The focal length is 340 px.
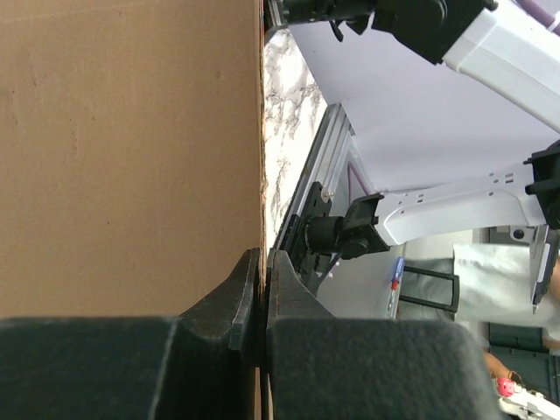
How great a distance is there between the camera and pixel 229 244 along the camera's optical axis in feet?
0.511

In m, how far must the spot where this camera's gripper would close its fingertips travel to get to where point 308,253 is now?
0.446

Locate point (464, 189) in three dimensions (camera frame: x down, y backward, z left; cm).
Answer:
(-3.1, -41.9, -22.3)

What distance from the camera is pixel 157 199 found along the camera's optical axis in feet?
0.531

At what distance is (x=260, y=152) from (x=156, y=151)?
50 millimetres

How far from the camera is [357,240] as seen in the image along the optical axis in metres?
0.506

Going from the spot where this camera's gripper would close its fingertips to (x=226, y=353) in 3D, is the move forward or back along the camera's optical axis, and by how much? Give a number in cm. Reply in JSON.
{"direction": "back", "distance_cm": 9.5}

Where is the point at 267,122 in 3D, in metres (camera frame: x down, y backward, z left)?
(-0.140, -0.527, 0.024)

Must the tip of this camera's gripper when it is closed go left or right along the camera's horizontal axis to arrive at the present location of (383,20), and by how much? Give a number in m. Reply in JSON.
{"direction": "right", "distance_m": 0.090}

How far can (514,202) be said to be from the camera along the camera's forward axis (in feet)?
1.237

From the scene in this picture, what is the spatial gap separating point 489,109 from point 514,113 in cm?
4.5

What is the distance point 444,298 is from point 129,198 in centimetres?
170.0

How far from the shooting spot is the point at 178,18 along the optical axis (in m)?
0.159

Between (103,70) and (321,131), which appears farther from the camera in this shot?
(321,131)

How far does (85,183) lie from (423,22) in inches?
10.77

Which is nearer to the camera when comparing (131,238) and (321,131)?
(131,238)

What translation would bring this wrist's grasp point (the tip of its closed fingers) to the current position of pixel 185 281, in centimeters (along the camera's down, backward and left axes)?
(1.2, -1.0, 3.9)

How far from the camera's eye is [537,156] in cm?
37.5

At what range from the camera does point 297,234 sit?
0.570 meters

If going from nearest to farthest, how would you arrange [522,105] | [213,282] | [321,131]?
1. [213,282]
2. [522,105]
3. [321,131]

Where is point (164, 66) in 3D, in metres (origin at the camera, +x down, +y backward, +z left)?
(-0.070, -0.160, 0.056)

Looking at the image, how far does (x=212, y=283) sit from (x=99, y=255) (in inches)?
2.32

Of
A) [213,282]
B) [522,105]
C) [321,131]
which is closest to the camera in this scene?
[213,282]

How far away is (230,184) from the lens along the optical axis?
0.511 ft

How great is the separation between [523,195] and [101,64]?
40.6 cm

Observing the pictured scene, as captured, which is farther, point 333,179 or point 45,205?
point 333,179

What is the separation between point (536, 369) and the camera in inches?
71.32
